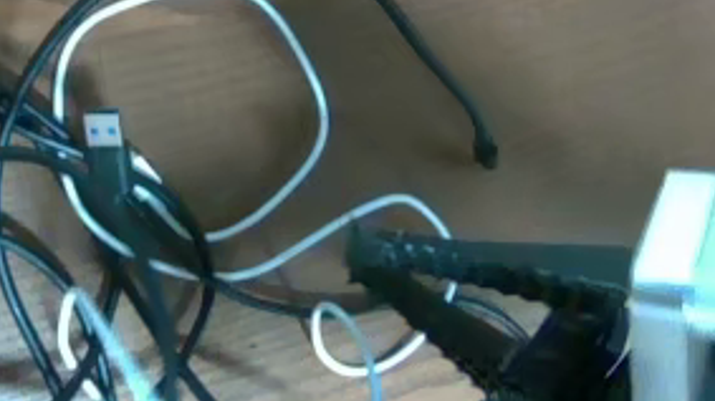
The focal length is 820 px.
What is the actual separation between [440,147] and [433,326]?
0.411ft

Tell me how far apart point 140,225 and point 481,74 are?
175 mm

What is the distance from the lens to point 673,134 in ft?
1.48

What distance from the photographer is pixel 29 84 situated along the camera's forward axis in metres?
0.27

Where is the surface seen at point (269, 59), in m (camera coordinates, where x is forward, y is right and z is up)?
(0.324, -0.036, 0.056)

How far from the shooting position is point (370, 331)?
34.8 centimetres

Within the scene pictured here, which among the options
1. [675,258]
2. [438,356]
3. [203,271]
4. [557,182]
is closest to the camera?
[675,258]

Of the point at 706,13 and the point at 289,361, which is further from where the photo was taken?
the point at 706,13

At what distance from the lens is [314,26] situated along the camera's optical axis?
1.102 ft

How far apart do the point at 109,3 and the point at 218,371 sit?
0.14 m

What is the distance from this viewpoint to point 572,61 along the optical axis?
0.41m

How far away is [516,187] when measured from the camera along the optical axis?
39.3 cm

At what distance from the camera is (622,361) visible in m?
0.23

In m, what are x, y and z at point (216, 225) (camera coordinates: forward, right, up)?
(0.310, -0.054, -0.010)

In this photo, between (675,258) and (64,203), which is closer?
(675,258)

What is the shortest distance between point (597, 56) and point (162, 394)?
0.868ft

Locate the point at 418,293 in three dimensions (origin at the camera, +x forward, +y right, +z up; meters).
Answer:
(0.257, 0.016, -0.028)

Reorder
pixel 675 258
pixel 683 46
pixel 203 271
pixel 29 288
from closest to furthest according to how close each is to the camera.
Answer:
pixel 675 258 → pixel 29 288 → pixel 203 271 → pixel 683 46

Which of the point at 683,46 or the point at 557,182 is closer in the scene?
the point at 557,182

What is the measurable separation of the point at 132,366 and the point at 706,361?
199mm

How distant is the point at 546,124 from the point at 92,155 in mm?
219

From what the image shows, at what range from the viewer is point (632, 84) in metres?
0.44

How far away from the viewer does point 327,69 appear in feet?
1.11
